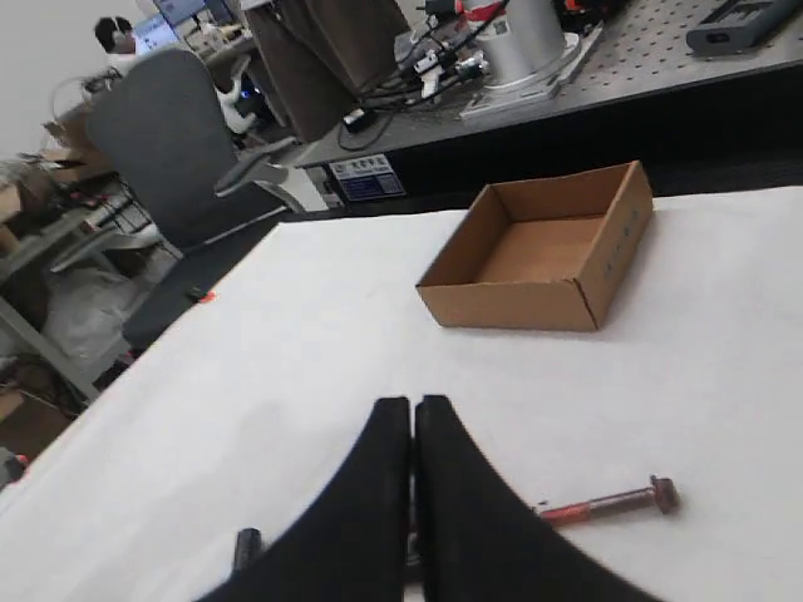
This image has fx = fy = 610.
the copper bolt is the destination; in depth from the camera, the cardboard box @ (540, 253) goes closer
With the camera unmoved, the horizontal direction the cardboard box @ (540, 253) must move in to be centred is left.
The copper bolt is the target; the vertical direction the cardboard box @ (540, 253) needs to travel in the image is down.
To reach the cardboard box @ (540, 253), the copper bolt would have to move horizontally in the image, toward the left.
